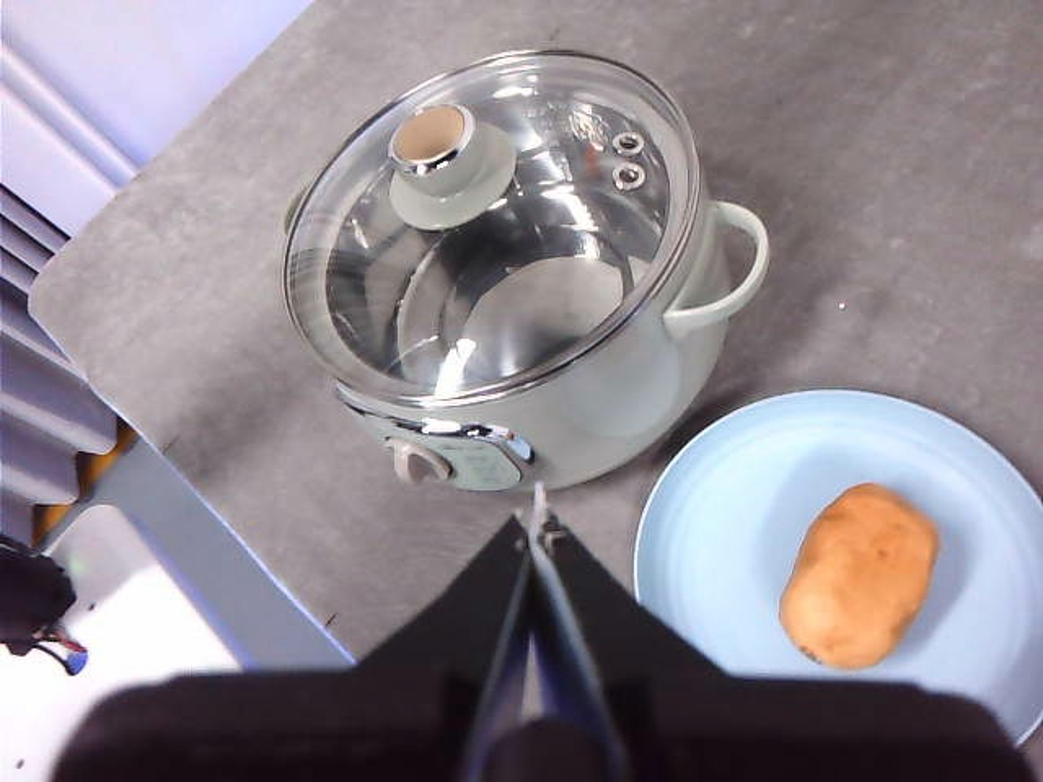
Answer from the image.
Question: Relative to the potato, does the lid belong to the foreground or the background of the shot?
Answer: the background

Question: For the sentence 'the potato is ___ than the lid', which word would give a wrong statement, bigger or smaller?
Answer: bigger

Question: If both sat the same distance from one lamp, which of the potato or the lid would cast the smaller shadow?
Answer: the potato

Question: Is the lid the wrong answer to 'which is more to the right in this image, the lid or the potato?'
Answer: yes

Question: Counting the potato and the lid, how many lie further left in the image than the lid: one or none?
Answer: none

